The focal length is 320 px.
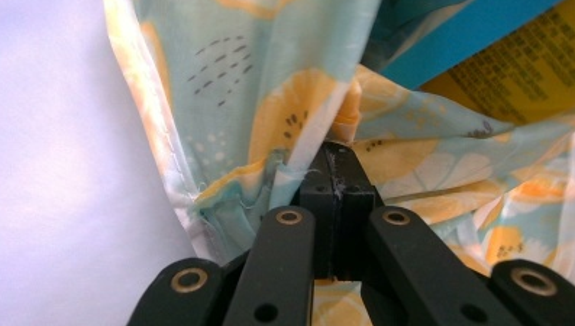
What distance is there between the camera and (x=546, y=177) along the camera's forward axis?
0.572 feet

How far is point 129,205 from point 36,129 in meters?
0.033

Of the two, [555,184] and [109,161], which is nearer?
[109,161]

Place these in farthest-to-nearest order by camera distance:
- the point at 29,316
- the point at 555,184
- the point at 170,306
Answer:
the point at 555,184
the point at 29,316
the point at 170,306

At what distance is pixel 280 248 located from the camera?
2.40 inches

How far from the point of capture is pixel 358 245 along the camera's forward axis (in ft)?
0.261

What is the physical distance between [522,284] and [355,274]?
0.037 m

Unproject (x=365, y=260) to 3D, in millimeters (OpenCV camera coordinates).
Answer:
(20, 25, 79)

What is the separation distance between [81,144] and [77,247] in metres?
0.030

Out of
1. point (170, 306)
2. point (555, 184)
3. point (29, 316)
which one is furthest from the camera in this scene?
point (555, 184)

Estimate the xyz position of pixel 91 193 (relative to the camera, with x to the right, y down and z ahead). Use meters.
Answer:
(-0.056, 0.009, 0.090)

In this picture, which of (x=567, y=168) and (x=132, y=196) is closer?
(x=132, y=196)

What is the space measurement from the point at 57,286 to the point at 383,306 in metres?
0.081

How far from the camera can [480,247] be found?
145 millimetres

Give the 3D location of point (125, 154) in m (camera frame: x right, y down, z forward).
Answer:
(-0.050, -0.003, 0.097)

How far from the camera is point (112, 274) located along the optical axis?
0.085m

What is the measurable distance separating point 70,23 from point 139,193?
0.061m

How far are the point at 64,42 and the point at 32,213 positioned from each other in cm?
5.5

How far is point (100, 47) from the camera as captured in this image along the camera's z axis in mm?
104

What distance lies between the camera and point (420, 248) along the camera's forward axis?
6.1 centimetres

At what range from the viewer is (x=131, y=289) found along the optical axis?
3.38 inches

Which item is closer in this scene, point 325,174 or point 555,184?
point 325,174

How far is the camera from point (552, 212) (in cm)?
16.7
